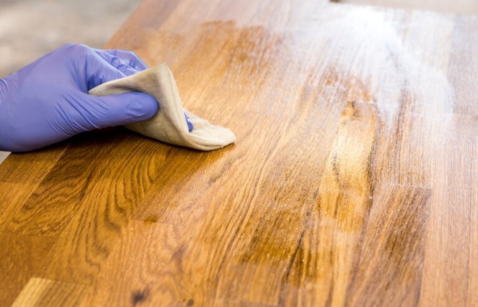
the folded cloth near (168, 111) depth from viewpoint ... 679 mm
